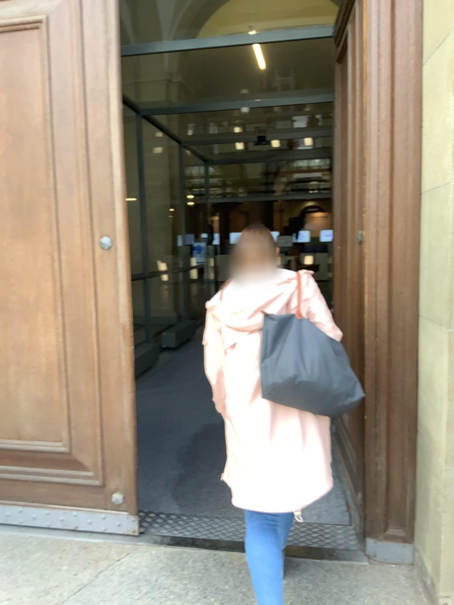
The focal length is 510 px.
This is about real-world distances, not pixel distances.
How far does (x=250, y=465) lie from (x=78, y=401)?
115 centimetres

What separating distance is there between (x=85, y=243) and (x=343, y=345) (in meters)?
1.33

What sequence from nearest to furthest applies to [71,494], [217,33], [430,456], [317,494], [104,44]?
[317,494] → [430,456] → [104,44] → [71,494] → [217,33]

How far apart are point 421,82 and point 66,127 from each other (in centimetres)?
157

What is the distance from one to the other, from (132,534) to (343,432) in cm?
117

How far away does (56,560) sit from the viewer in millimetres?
2379

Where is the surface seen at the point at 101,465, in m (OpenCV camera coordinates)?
(-0.63, 0.83, 2.55)

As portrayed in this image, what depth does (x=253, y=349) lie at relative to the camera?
184 cm

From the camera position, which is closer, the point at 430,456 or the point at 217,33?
the point at 430,456

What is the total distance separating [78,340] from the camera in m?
2.50

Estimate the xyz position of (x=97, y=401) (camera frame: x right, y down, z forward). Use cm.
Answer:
(-65, 50, 252)

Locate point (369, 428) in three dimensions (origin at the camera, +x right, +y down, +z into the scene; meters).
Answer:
(0.63, 0.57, 2.28)

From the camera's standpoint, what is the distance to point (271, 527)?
5.82 ft

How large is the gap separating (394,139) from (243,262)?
0.81 m

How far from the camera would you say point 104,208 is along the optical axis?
2389 mm

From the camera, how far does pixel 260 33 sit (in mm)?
4223

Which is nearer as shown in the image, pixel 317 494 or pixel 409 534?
pixel 317 494

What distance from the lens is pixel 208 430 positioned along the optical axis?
163 inches

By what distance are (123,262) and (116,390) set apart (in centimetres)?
62

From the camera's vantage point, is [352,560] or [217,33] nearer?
[352,560]

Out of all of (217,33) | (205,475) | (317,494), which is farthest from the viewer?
(217,33)

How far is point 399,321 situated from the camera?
2193 millimetres

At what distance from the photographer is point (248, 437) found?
176 cm
